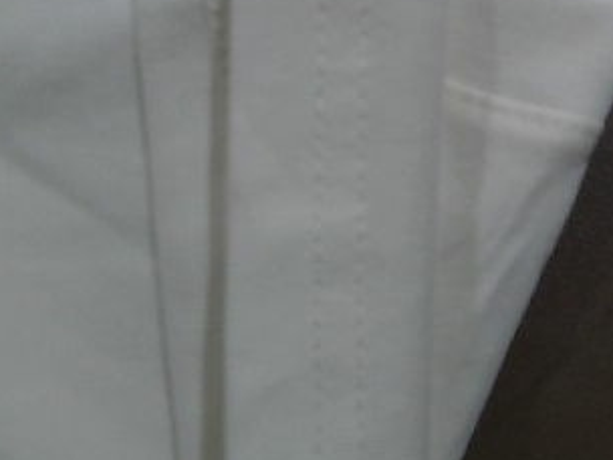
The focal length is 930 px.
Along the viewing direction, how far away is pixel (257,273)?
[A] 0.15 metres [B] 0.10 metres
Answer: [A]
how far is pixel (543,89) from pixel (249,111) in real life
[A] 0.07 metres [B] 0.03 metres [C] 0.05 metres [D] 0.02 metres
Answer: [C]
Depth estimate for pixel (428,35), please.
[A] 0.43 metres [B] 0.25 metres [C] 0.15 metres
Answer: [C]
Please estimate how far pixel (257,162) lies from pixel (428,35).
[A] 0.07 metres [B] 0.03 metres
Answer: [B]
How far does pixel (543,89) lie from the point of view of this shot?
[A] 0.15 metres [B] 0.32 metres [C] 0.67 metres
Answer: [A]
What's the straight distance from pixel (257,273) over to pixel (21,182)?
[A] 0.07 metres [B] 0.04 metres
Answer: [B]
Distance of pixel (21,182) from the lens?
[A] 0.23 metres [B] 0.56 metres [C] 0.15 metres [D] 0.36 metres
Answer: [C]
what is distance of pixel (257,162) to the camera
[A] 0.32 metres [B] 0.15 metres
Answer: [B]
